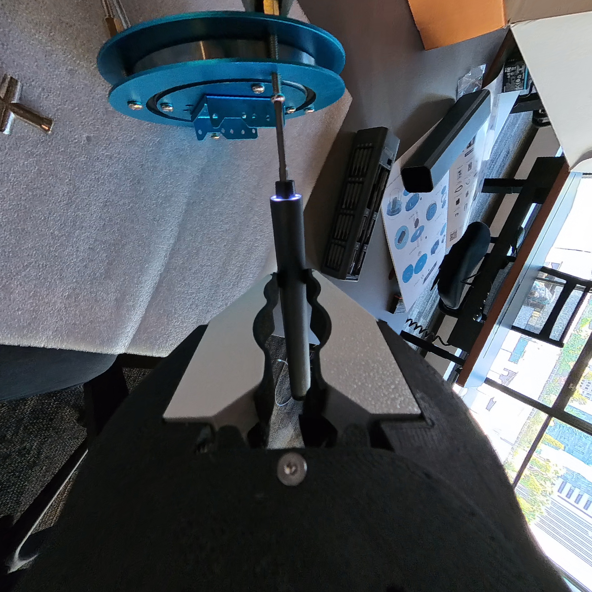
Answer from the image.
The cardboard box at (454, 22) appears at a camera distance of 27.2 cm.
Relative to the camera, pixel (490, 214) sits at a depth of 285.7 cm.
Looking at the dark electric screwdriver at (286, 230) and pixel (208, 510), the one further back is the dark electric screwdriver at (286, 230).
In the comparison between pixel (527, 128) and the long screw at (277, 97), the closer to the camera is the long screw at (277, 97).
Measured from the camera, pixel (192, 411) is 6.5 cm away.
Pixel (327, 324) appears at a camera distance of 9.5 cm.
